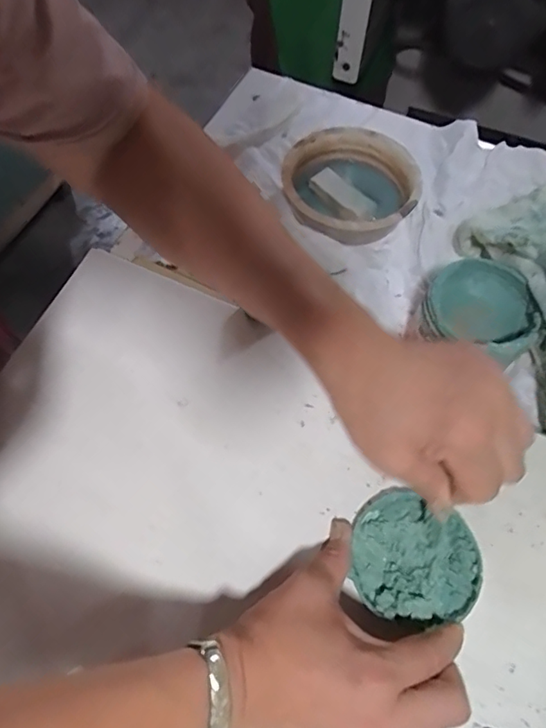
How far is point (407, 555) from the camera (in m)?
0.309
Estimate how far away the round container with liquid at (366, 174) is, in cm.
47.4
